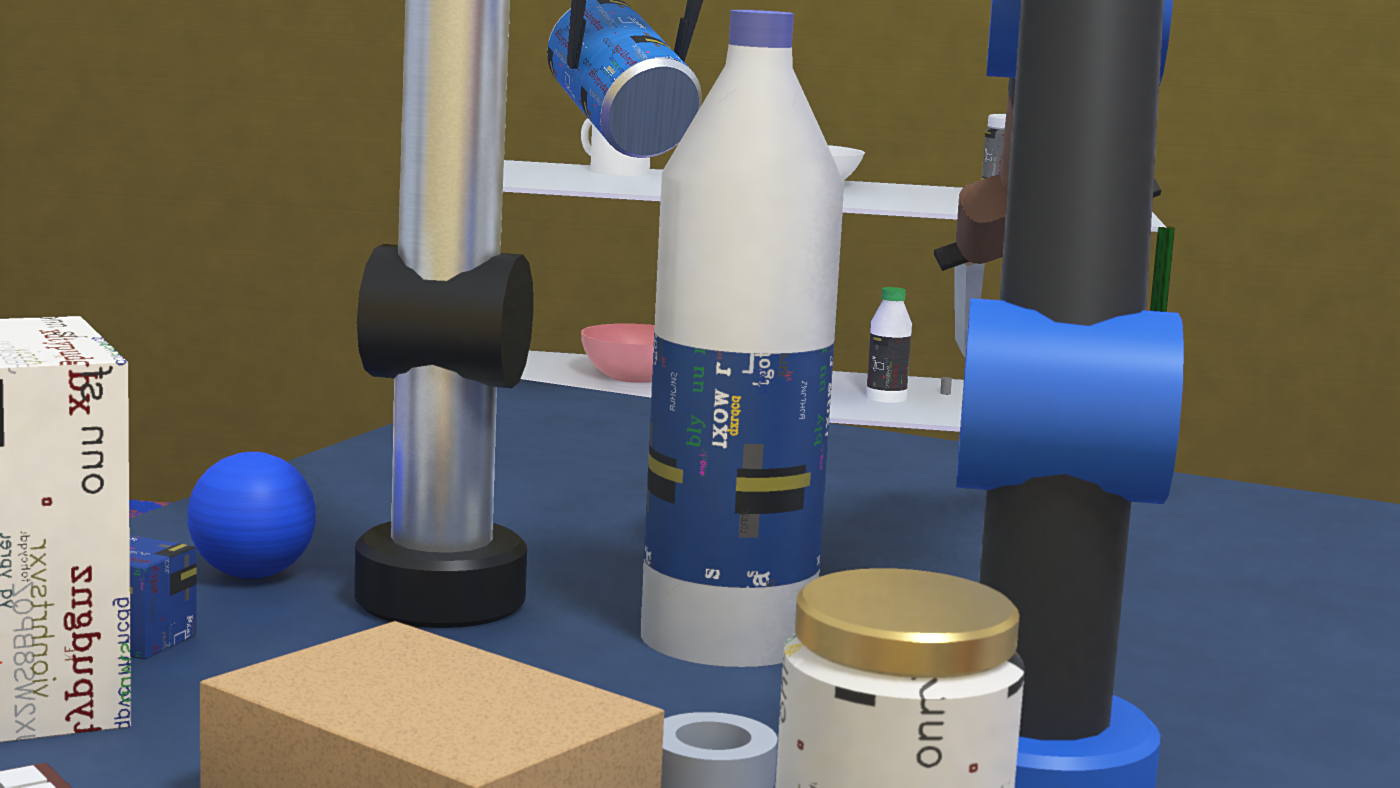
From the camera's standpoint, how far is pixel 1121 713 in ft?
2.937

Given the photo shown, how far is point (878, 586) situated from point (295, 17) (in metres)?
3.251

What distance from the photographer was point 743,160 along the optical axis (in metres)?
0.986

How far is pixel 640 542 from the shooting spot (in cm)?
123.1

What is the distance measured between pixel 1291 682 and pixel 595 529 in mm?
412

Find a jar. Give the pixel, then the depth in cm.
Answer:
(900, 684), 68.2 cm

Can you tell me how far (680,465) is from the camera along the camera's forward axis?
40.17 inches

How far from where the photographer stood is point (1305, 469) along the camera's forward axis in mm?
3797

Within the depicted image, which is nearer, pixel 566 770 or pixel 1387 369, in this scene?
pixel 566 770

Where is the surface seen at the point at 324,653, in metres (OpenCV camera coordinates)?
(-0.153, 0.106, 0.869)

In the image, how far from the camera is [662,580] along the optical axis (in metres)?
1.039

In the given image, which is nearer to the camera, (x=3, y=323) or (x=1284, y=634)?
(x=3, y=323)

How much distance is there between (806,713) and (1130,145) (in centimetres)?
29.4

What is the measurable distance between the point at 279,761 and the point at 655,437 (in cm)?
29.0

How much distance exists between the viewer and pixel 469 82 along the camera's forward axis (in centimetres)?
102.8

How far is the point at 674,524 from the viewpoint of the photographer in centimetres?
102.8

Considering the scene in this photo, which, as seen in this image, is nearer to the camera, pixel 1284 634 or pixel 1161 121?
pixel 1284 634

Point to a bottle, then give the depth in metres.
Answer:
(741,361), 0.999 metres

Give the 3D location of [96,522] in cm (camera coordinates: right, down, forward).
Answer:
(-25.3, 5.4, 89.1)
